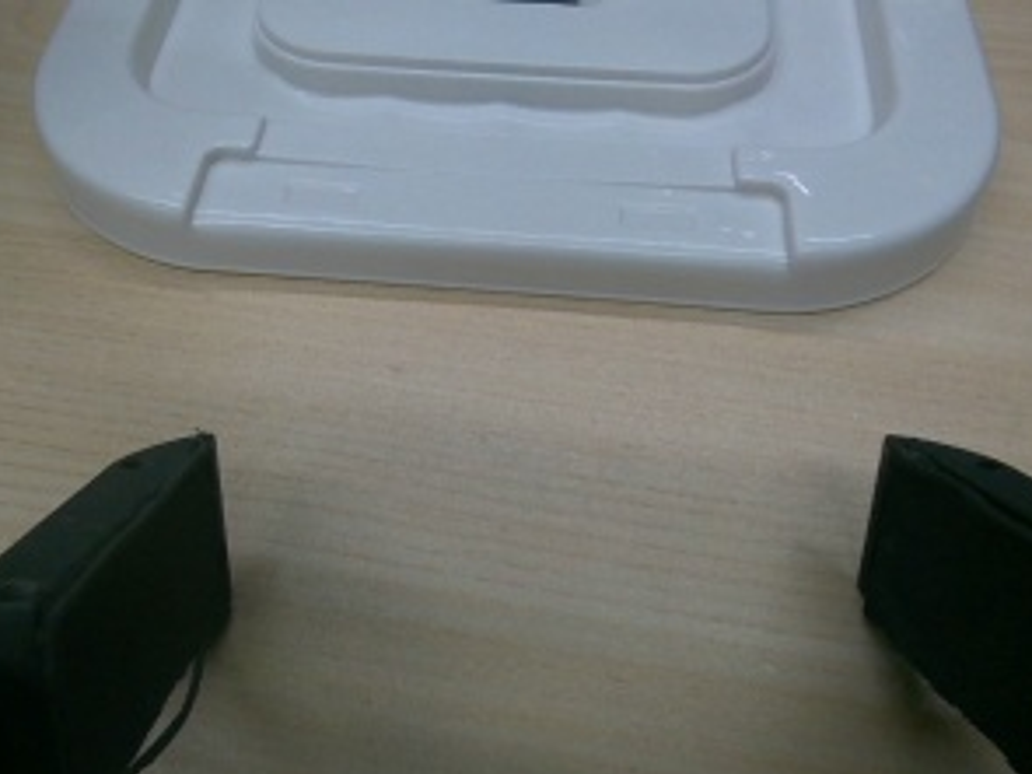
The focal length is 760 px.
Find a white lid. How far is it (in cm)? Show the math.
Pixel: (708, 152)
Endpoints: (54, 155), (995, 155)
Size in the image = 995 - 54 = 941 px
Actual size ≈ 15.5 cm
Depth = focal length * actual size / size in the image = 760 * 15.5 / 941 = 12.5 cm
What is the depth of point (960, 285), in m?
0.13
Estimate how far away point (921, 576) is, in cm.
7.8
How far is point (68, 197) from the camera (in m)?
0.13
